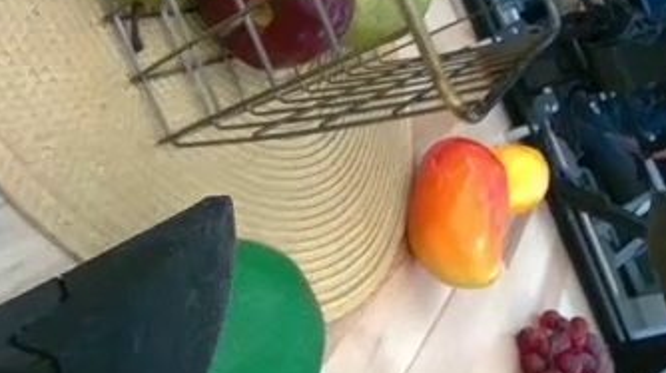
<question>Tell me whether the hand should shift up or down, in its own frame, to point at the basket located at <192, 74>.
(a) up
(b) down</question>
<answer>b</answer>
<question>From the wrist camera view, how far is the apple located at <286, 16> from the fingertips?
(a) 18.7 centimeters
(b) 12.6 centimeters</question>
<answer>a</answer>
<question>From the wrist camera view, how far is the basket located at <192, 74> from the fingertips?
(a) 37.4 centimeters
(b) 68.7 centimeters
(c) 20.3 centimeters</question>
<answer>c</answer>
